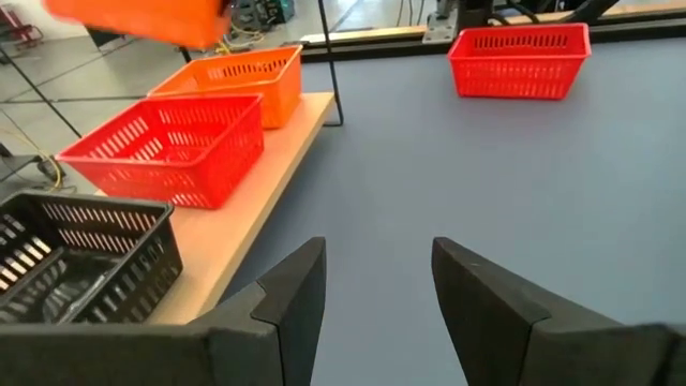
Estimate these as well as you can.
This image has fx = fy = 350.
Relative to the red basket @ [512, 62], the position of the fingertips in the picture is lower.
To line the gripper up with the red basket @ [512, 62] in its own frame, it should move 0.184 m to the right and 0.065 m up.
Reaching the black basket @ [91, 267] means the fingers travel 0.204 m to the left, 0.084 m down and 0.130 m forward.
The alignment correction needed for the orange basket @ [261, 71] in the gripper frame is 0.113 m to the left and 0.055 m up.
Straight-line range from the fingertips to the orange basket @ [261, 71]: 0.364 m.
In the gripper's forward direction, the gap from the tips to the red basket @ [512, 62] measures 0.336 m.
